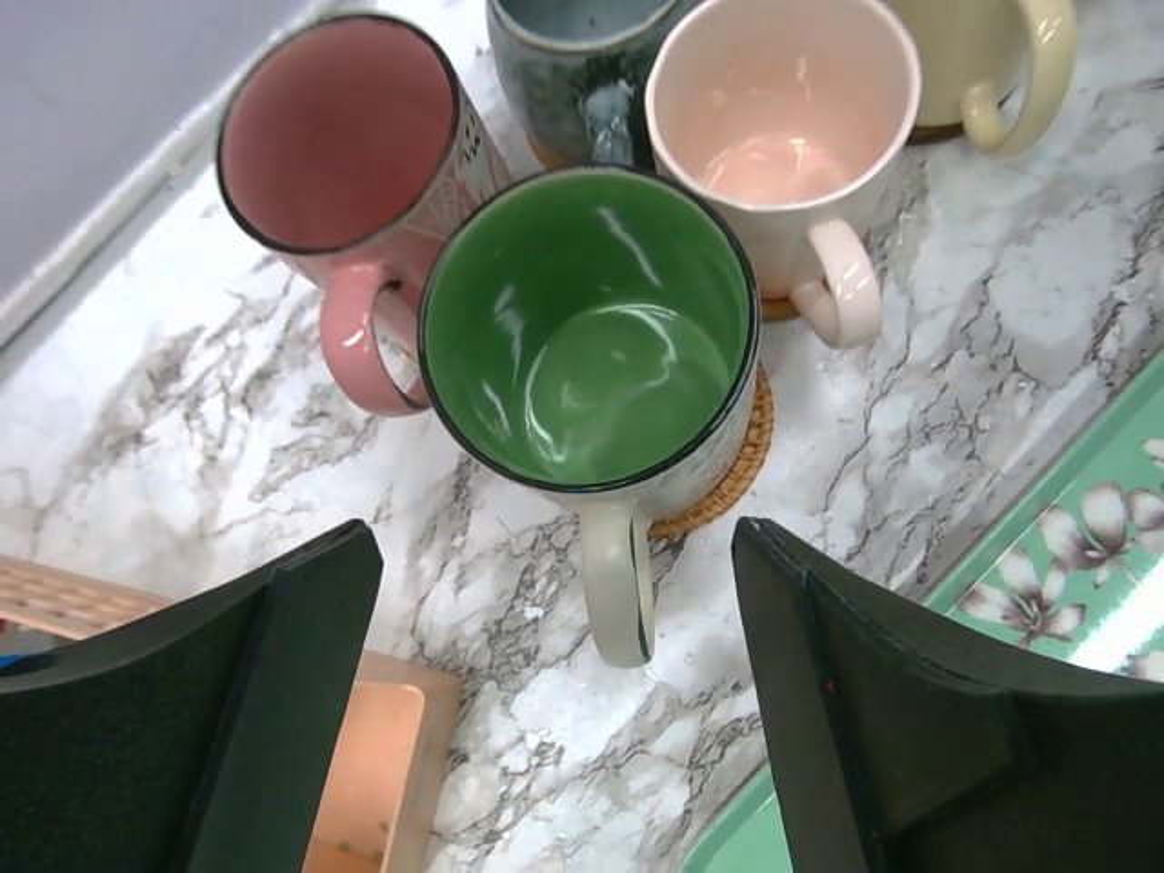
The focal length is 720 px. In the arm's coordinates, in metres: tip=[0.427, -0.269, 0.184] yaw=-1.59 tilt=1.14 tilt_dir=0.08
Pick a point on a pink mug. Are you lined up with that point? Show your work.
Pink mug: at (357, 153)
Going straight down, the gripper lands at: (603, 560)
Gap right in the picture: about -0.089 m
Gap up in the picture: about 0.148 m
Picture right, in the arm's axes = (cos(yaw), sin(yaw)) = (cos(-1.59), sin(-1.59)) = (-0.019, -1.000)
Picture up, in the arm's axes = (-sin(yaw), cos(yaw)) = (1.000, -0.019)
Move = gap right * picture right + gap up * picture up = -0.089 * (-0.019, -1.000) + 0.148 * (1.000, -0.019) = (0.150, 0.086) m
Goal = tip + move = (0.427, -0.269) + (0.150, 0.086) = (0.577, -0.183) m
Distance to move = sqrt(0.150^2 + 0.086^2) = 0.173 m
Lined up (within 0.02 m)? 0.173 >= 0.02, so no
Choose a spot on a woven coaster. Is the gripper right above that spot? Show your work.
Woven coaster: at (733, 486)
Going straight down, the gripper lands at: (603, 560)
Gap right in the picture: about 0.039 m
Gap up in the picture: about 0.038 m
Picture right, in the arm's axes = (cos(yaw), sin(yaw)) = (cos(-1.59), sin(-1.59)) = (-0.019, -1.000)
Picture up, in the arm's axes = (-sin(yaw), cos(yaw)) = (1.000, -0.019)
Move = gap right * picture right + gap up * picture up = 0.039 * (-0.019, -1.000) + 0.038 * (1.000, -0.019) = (0.037, -0.040) m
Goal = tip + move = (0.427, -0.269) + (0.037, -0.040) = (0.464, -0.309) m
Distance to move = sqrt(0.037^2 + (-0.040)^2) = 0.054 m
Lined up (within 0.02 m)? 0.054 >= 0.02, so no
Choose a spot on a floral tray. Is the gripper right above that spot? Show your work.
Floral tray: at (1064, 577)
Going straight down, the gripper lands at: (603, 560)
Gap right in the picture: about 0.163 m
Gap up in the picture: about -0.002 m
Picture right, in the arm's axes = (cos(yaw), sin(yaw)) = (cos(-1.59), sin(-1.59)) = (-0.019, -1.000)
Picture up, in the arm's axes = (-sin(yaw), cos(yaw)) = (1.000, -0.019)
Move = gap right * picture right + gap up * picture up = 0.163 * (-0.019, -1.000) + (-0.002) * (1.000, -0.019) = (-0.005, -0.163) m
Goal = tip + move = (0.427, -0.269) + (-0.005, -0.163) = (0.422, -0.432) m
Distance to move = sqrt((-0.005)^2 + (-0.163)^2) = 0.163 m
Lined up (within 0.02 m)? 0.163 >= 0.02, so no
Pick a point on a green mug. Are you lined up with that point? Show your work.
Green mug: at (592, 304)
Going straight down, the gripper lands at: (603, 560)
Gap right in the picture: about -0.014 m
Gap up in the picture: about 0.111 m
Picture right, in the arm's axes = (cos(yaw), sin(yaw)) = (cos(-1.59), sin(-1.59)) = (-0.019, -1.000)
Picture up, in the arm's axes = (-sin(yaw), cos(yaw)) = (1.000, -0.019)
Move = gap right * picture right + gap up * picture up = -0.014 * (-0.019, -1.000) + 0.111 * (1.000, -0.019) = (0.111, 0.012) m
Goal = tip + move = (0.427, -0.269) + (0.111, 0.012) = (0.538, -0.257) m
Distance to move = sqrt(0.111^2 + 0.012^2) = 0.112 m
Lined up (within 0.02 m)? 0.112 >= 0.02, so no
